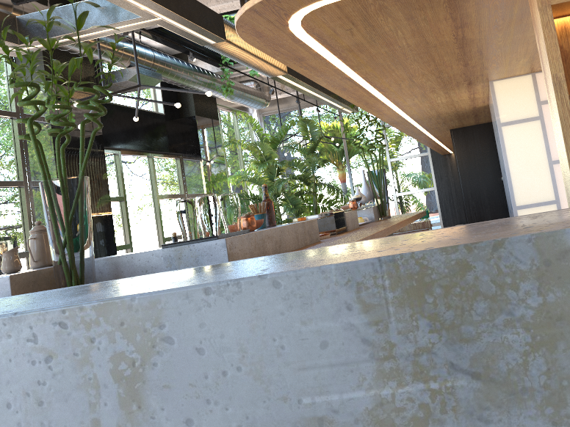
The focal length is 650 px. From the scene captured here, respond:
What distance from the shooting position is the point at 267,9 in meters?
2.40

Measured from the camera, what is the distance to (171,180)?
11584mm

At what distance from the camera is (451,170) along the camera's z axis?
14.4m

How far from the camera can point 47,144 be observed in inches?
316

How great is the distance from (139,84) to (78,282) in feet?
14.7

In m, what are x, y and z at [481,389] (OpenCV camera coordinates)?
(0.18, 0.16, 0.61)

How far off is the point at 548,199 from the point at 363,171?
242 centimetres

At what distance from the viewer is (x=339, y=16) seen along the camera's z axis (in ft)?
8.56

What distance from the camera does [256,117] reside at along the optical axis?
617 inches

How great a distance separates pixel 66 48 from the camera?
298 inches

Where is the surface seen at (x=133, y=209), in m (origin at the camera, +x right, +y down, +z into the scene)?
(-2.26, -0.09, 10.32)

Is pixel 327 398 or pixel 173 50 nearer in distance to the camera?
pixel 327 398

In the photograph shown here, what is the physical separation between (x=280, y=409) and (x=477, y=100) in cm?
568

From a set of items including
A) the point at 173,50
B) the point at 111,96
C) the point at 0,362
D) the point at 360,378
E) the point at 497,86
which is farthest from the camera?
the point at 173,50

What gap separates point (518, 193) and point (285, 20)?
2.93 metres

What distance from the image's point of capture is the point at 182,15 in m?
3.26

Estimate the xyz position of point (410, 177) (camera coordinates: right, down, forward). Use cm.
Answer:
(290, -81, 1487)

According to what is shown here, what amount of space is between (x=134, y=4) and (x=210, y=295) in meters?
2.60

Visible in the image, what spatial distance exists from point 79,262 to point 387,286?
8.24ft

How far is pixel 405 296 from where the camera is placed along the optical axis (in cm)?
62

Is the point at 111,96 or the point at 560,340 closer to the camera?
the point at 560,340

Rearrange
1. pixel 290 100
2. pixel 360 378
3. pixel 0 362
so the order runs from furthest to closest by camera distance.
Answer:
pixel 290 100 → pixel 0 362 → pixel 360 378

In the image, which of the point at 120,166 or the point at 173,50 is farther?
the point at 173,50
